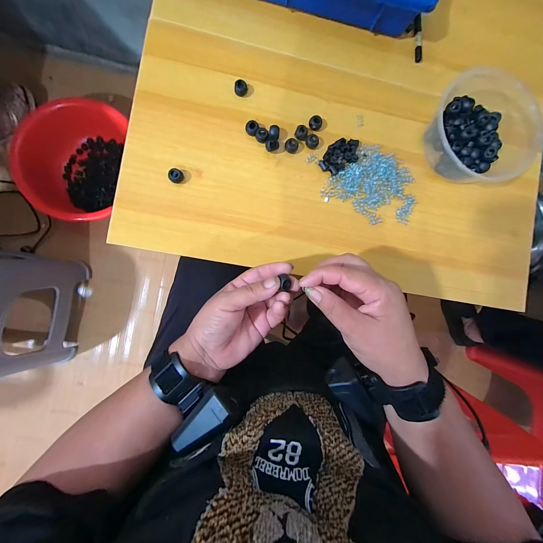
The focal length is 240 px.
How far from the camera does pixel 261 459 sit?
20.8 cm

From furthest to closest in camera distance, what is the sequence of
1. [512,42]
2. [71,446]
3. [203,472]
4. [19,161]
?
[19,161]
[512,42]
[71,446]
[203,472]

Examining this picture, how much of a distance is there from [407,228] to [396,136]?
0.13m

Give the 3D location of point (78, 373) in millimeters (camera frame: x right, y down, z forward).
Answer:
(-604, 318, 756)

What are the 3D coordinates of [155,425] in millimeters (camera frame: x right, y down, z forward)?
(-109, 145, 227)

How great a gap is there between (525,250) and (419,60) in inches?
12.56

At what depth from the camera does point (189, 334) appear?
245mm

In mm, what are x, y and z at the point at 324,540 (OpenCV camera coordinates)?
(32, 165, 148)

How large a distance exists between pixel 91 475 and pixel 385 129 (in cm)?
50.5

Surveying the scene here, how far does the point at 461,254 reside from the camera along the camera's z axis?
355 millimetres

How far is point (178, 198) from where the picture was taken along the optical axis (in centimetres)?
31.7

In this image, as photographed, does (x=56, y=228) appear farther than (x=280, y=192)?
Yes

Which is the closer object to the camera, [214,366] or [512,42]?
[214,366]

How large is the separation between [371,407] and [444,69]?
0.47 metres

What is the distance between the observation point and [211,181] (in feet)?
1.05

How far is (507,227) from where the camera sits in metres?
0.36

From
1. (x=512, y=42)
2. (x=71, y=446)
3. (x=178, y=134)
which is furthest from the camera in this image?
(x=512, y=42)

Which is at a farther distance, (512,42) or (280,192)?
(512,42)

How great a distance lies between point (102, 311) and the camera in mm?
811

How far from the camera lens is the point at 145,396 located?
227 mm

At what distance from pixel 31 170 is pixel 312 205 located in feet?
2.82

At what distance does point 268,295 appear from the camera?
23.3 centimetres

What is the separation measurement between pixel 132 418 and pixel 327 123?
1.348ft
